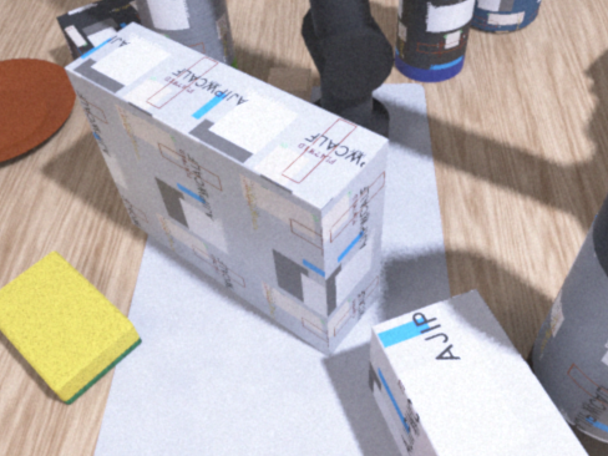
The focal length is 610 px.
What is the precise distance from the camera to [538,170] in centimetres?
51.4

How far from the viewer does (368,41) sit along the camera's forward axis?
43.0 centimetres

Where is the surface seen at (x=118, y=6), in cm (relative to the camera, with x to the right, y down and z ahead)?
(-18.0, -21.5, 59.4)

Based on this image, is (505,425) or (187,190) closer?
(505,425)

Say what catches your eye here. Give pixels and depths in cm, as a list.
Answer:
- sponge (62, 325): 41.3 cm
- box (241, 180): 32.9 cm

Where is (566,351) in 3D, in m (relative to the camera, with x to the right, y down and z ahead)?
(0.133, 0.063, 0.316)

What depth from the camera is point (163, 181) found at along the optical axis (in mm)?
399

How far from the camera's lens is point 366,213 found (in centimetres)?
34.8

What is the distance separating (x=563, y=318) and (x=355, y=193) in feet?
0.399

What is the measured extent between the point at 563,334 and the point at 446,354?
5.9 centimetres

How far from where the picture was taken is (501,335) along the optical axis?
33.5 cm

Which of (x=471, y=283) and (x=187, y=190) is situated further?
(x=471, y=283)

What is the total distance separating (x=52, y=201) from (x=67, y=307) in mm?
139

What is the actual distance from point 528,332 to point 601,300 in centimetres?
15.4

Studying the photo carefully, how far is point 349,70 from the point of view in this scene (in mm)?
444

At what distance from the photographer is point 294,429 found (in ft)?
1.271

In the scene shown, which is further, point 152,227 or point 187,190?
point 152,227

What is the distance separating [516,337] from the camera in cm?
42.0
